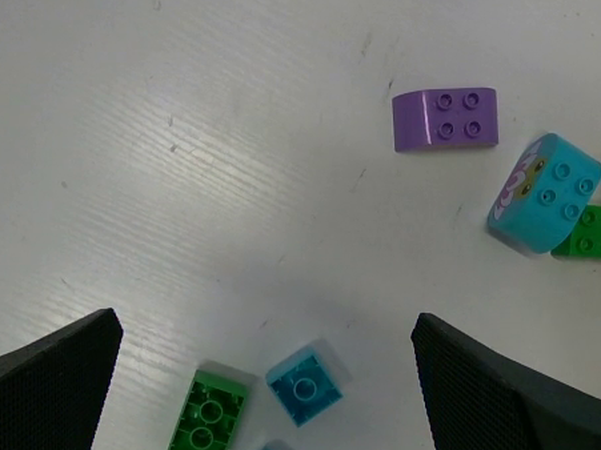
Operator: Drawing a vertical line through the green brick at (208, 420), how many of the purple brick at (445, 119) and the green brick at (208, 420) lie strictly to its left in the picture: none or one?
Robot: none
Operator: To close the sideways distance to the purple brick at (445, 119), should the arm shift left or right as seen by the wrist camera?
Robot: right
